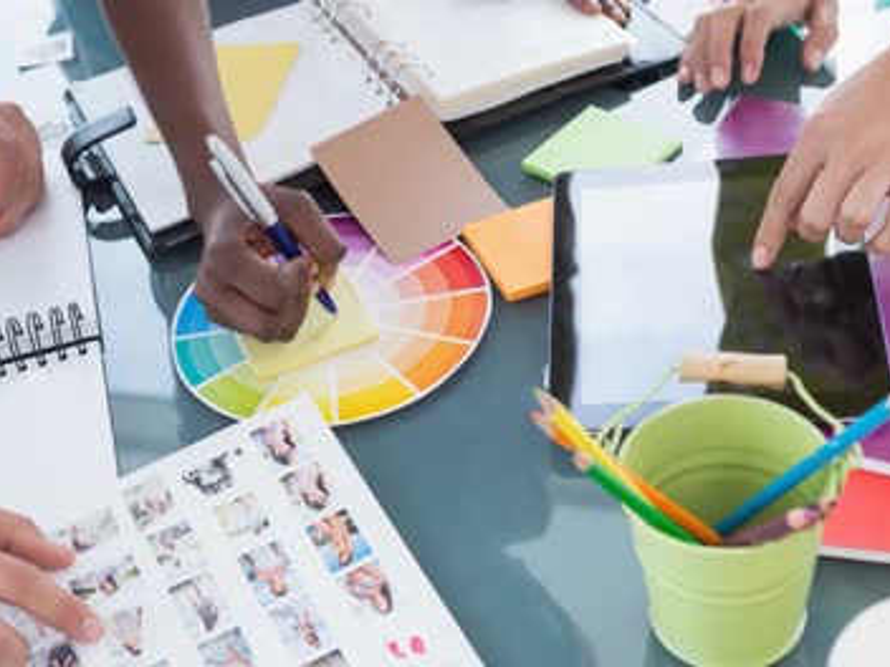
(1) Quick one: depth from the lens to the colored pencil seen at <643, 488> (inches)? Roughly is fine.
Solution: 35 in from the camera.
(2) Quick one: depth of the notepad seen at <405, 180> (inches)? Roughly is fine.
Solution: 47 in from the camera.
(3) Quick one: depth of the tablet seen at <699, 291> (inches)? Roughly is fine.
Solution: 42 in from the camera.
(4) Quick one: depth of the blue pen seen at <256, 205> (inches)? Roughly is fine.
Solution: 44 in from the camera.
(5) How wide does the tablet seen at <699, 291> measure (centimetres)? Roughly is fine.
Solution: Looks like 18 cm.
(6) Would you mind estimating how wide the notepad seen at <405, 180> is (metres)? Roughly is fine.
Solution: 0.10 m or so.
